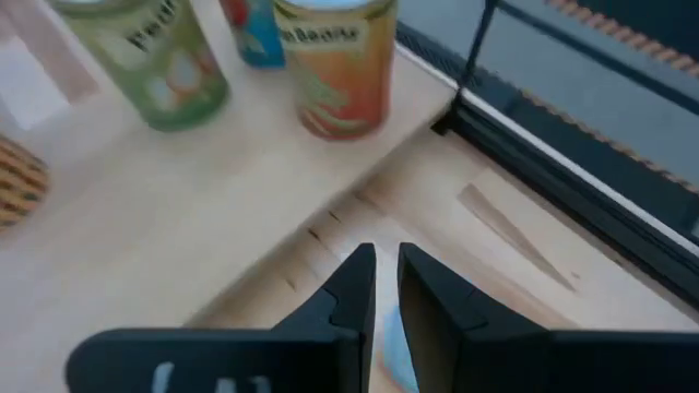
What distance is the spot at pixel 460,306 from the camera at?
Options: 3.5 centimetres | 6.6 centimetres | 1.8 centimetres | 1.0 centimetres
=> 6.6 centimetres
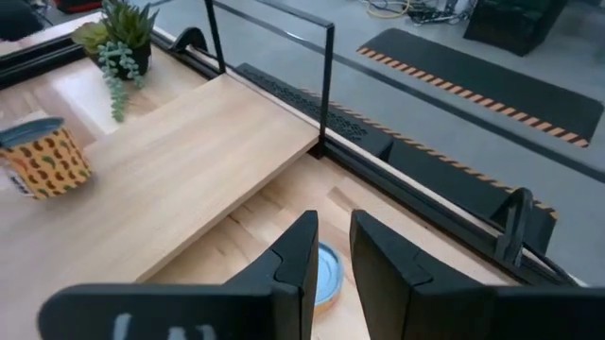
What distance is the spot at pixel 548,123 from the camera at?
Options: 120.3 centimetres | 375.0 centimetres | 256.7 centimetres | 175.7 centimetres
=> 175.7 centimetres
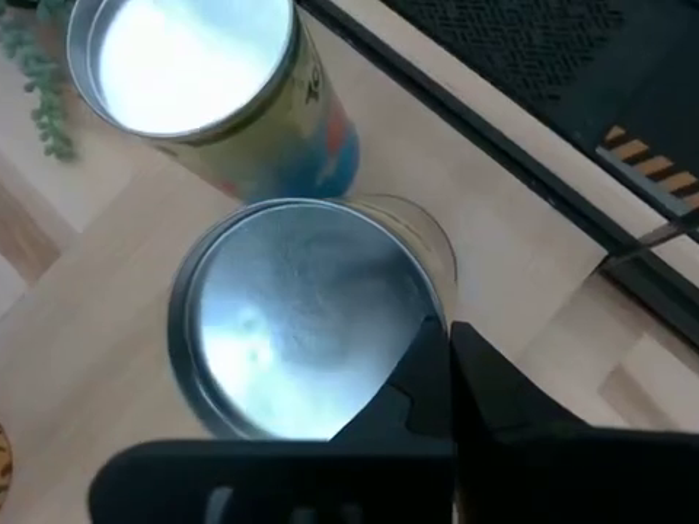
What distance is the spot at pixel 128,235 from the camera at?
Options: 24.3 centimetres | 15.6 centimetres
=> 24.3 centimetres
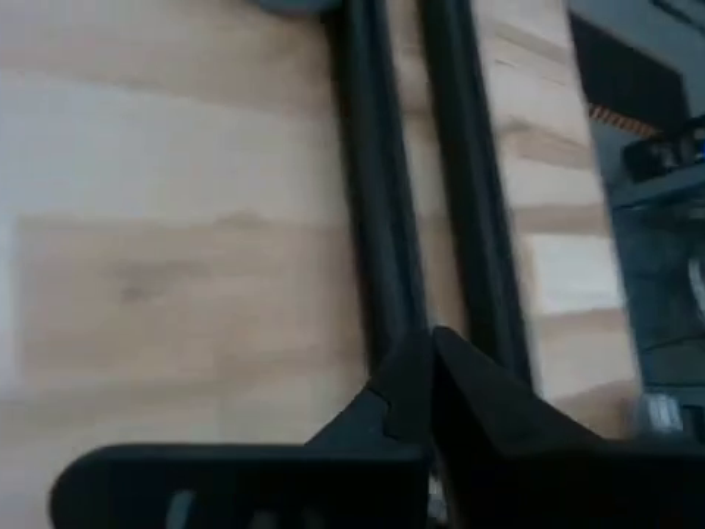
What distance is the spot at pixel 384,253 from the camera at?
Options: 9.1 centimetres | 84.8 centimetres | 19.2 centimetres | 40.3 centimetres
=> 19.2 centimetres
